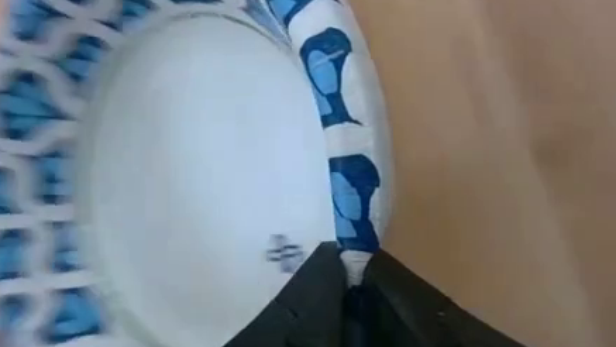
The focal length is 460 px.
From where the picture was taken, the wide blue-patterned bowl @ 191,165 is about 17.9 cm away.
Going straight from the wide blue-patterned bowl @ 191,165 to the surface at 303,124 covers 5.1 cm.
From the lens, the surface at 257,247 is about 16.7 cm away.
